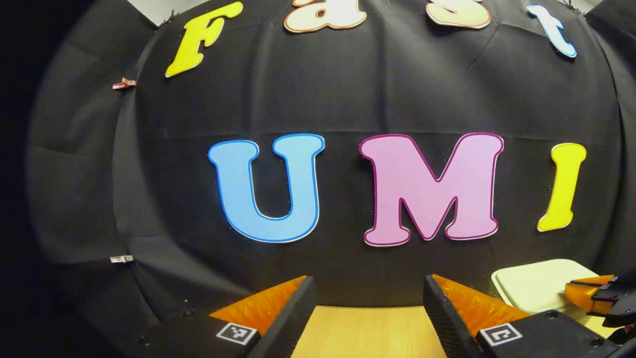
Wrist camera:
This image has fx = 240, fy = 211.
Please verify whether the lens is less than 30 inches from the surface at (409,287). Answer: Yes
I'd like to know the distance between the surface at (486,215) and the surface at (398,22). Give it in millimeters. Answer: ~611 millimeters
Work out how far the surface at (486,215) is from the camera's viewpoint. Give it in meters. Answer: About 0.448 meters from the camera.
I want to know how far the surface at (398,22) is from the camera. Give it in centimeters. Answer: Maybe 45.2 centimeters.
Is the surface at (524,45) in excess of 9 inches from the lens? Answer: Yes
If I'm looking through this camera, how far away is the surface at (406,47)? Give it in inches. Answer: It's roughly 18.0 inches from the lens.
